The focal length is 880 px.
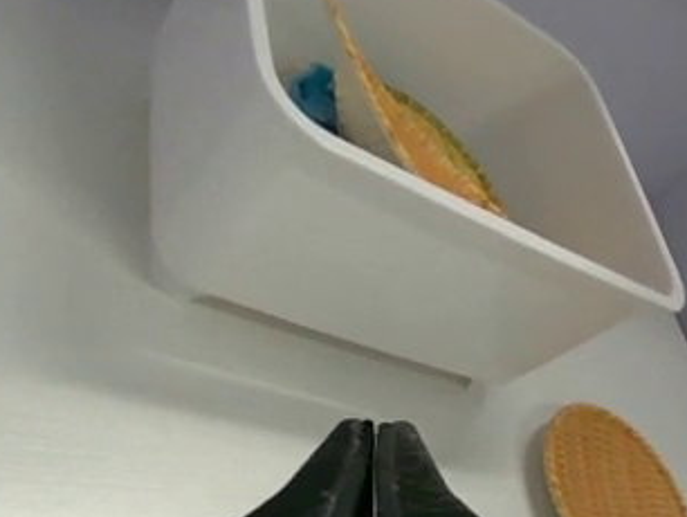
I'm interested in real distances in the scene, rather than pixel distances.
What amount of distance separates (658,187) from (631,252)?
0.499 m

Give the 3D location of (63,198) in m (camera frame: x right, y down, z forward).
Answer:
(-0.160, -0.033, 0.523)

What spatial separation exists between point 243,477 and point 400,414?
5.83 inches

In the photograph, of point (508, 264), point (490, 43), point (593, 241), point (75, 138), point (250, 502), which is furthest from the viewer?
point (490, 43)

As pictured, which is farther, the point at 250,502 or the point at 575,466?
the point at 575,466

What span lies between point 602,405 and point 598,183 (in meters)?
0.213

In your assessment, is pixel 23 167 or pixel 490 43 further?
pixel 490 43

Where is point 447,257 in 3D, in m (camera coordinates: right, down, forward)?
(0.060, 0.000, 0.500)

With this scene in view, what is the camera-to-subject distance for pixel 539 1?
32.26 inches

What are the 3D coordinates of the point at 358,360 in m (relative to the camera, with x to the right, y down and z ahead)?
(0.011, 0.070, 0.597)

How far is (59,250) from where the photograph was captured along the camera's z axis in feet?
1.637

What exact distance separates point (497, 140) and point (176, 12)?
0.296m

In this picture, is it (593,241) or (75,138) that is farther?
(593,241)

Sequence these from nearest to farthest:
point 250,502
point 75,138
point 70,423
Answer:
point 70,423
point 250,502
point 75,138

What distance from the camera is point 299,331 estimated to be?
0.580 m

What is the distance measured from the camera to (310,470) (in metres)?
0.115

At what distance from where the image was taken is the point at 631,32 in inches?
34.26

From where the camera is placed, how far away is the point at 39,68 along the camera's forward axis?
22.73 inches

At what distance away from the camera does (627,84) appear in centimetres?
92.8

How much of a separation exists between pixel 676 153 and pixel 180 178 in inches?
28.58

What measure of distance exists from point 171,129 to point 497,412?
31.6 centimetres

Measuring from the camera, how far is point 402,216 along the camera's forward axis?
1.529 ft

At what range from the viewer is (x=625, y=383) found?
81.6 cm
